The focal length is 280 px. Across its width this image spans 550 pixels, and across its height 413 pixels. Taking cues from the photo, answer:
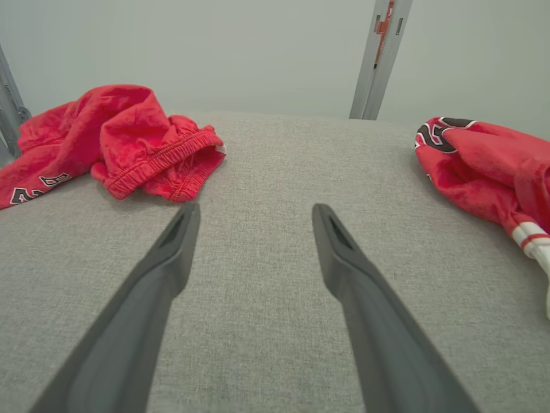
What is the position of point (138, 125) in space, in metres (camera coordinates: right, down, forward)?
(-0.127, -0.075, 0.246)

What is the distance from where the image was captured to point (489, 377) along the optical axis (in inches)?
7.01

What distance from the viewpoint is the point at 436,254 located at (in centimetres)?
23.7

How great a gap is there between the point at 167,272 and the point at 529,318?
250 mm

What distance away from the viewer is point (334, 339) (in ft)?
0.607

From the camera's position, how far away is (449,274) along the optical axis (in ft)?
0.738

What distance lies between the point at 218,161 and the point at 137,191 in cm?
9.3

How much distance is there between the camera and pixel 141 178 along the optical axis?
235 mm

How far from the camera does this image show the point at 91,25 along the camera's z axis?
24.75 inches

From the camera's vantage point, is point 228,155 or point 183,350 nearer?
point 183,350

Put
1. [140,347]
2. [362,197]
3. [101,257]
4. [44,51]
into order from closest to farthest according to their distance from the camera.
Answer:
[140,347] < [101,257] < [362,197] < [44,51]

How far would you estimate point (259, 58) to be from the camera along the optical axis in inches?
26.87

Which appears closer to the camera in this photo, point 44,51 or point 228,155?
point 228,155

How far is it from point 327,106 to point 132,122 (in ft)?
2.013

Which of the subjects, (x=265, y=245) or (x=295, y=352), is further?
(x=265, y=245)

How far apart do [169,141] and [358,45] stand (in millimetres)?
613

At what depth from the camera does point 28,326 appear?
16.7 centimetres

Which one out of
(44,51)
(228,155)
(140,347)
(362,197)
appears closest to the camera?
(140,347)

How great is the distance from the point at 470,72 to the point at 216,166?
0.729 m

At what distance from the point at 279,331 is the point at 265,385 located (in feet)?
0.105

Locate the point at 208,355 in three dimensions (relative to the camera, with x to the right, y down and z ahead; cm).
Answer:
(-4.1, 9.2, 17.0)

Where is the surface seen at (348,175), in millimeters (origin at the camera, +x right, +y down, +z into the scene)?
(80, -34, 314)

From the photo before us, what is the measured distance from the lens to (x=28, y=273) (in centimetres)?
19.5
